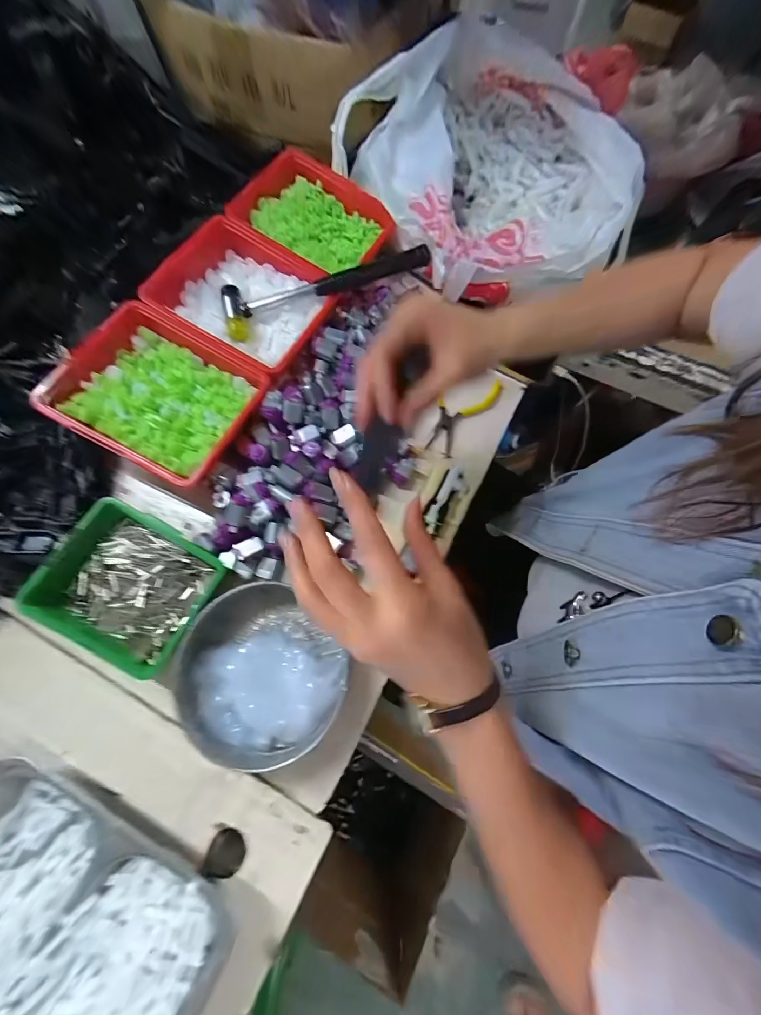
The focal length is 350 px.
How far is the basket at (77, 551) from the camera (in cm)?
31.3
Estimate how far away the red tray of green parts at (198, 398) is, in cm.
34.5
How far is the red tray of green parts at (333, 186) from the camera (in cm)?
43.6
